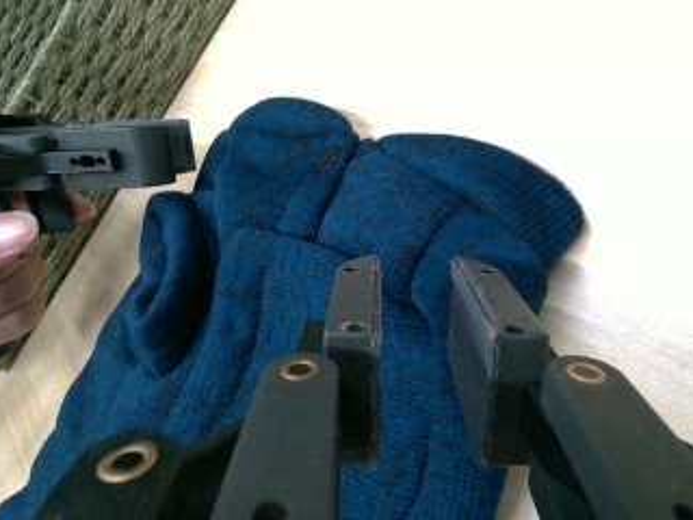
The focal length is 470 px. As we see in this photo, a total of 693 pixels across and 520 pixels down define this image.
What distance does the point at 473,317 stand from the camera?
0.082 meters

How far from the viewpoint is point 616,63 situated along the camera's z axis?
13.5 cm

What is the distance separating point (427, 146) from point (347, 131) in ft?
0.141

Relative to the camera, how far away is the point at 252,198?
17.8 cm

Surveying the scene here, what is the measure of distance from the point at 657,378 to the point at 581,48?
10.2 centimetres

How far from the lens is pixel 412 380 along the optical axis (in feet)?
0.360

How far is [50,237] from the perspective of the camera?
30.7 cm

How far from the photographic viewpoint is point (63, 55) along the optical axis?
0.281m

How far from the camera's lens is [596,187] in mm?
126

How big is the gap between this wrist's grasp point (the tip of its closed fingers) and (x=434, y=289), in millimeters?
7

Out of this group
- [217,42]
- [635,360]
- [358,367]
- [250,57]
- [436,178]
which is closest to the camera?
[358,367]

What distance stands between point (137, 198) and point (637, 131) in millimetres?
275

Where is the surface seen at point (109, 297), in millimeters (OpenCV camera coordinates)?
(-136, 22, 276)

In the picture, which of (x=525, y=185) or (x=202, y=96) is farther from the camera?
(x=202, y=96)

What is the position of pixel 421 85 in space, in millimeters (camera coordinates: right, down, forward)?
(29, -68, 182)

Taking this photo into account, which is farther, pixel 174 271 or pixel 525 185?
pixel 174 271

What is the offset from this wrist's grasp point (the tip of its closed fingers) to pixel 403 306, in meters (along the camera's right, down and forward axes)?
(0.001, 0.004, 0.011)

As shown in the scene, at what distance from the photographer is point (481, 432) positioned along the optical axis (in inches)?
3.02

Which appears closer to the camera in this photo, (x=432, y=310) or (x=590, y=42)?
(x=432, y=310)

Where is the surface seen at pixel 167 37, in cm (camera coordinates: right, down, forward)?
(-11.6, -14.5, 31.0)

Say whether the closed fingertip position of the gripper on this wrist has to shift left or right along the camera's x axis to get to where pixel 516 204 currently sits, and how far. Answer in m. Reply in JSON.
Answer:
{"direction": "right", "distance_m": 0.026}

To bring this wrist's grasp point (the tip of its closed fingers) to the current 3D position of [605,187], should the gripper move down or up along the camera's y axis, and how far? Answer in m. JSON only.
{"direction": "up", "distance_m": 0.028}

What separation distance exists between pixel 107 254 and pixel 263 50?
6.17 inches

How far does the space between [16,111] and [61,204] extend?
0.361 ft

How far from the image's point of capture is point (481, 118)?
0.520 ft

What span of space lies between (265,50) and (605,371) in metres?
0.259

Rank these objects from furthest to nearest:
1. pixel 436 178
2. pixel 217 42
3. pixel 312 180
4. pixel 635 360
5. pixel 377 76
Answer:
pixel 217 42 → pixel 377 76 → pixel 312 180 → pixel 436 178 → pixel 635 360
